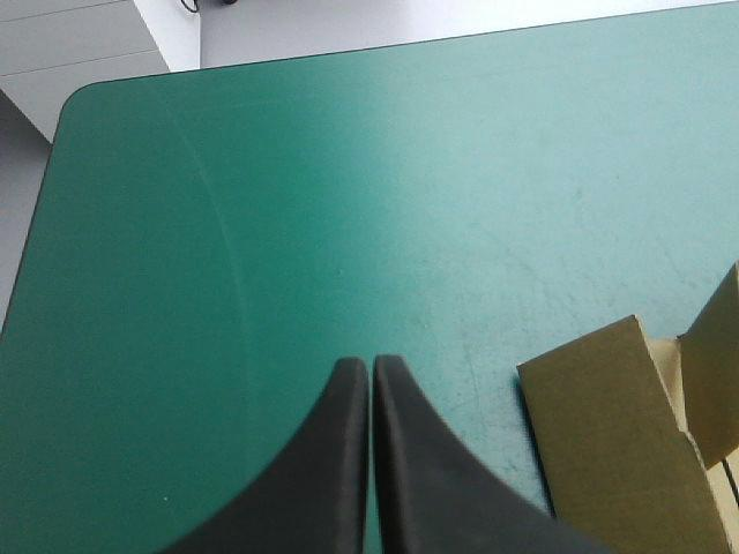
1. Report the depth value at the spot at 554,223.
17.7 in, roughly.
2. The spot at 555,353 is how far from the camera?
That's 14.2 in.
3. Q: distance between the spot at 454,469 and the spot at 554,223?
~15.7 in
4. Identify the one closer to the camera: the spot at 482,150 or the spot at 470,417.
The spot at 470,417.
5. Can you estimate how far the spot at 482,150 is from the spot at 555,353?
Straight line: 7.9 in.
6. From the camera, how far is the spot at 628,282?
I'd say 16.4 in.
